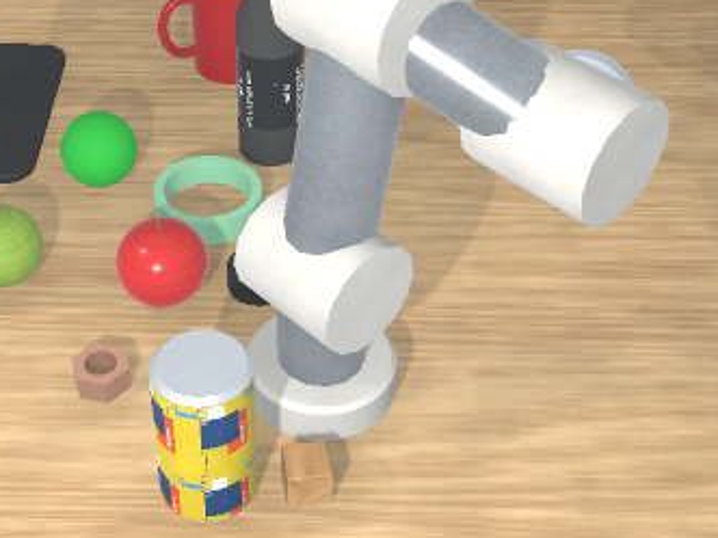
How much distance separates the camera from the nut seen at [98, 361] in cm? Round it. Answer in JSON.
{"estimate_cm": 95}
Which is the closer of the two, the spot at [234, 498] or the spot at [433, 275]? Answer in JSON.
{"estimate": "spot at [234, 498]"}
The spot at [61, 396]: less than 40 cm from camera? Answer in JSON.
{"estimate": false}
please estimate depth for the spot at [107, 61]
Use cm. Round it. Answer in JSON.
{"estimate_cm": 127}
Let me check the distance from the spot at [303, 154] to the spot at [433, 275]. Use cm. Round it. Answer in JSON.
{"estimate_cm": 27}
What's the distance from my viewpoint to the spot at [552, 158] in cm? Round it. Answer in JSON.
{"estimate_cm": 73}
am i right that the spot at [303, 154] is further from camera than the spot at [217, 273]
Answer in JSON.
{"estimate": false}
Calculate the distance from the nut seen at [98, 361] to the spot at [217, 273]. Use cm. Round it. Answer in JSON.
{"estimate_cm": 14}
